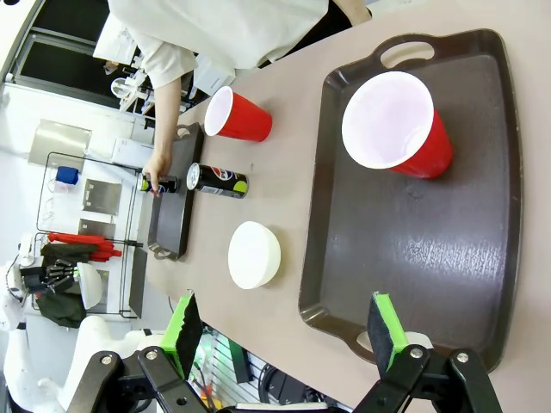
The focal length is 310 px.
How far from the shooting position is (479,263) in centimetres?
28.0

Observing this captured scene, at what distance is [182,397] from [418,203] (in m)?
0.339

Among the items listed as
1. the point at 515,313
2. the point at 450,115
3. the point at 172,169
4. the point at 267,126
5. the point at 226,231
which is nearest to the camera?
the point at 515,313

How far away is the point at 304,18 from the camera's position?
0.583 m

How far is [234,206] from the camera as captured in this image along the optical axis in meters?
0.655

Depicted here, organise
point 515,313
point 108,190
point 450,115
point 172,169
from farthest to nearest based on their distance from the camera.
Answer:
1. point 108,190
2. point 172,169
3. point 450,115
4. point 515,313

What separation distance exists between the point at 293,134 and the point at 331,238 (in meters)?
0.207

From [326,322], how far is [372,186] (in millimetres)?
196

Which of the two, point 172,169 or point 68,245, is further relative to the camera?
point 68,245

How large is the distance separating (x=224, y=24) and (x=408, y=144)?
487 mm

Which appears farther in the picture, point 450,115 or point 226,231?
point 226,231

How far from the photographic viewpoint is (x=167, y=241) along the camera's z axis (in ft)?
2.927

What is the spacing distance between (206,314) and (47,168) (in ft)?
14.216

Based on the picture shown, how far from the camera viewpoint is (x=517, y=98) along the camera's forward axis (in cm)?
25.6

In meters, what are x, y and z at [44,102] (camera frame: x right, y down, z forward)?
(-3.416, -1.606, 3.407)

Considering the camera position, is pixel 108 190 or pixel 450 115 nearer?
pixel 450 115

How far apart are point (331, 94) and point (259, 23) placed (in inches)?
11.02

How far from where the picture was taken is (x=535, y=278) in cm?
22.9

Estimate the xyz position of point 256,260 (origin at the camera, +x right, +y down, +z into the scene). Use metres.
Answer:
(-0.037, 0.076, 0.499)

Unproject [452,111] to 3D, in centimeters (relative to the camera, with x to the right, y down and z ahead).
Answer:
(20.7, -12.2, 32.2)

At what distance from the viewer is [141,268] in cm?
466.2

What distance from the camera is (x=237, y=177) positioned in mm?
610

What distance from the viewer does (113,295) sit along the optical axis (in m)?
4.537
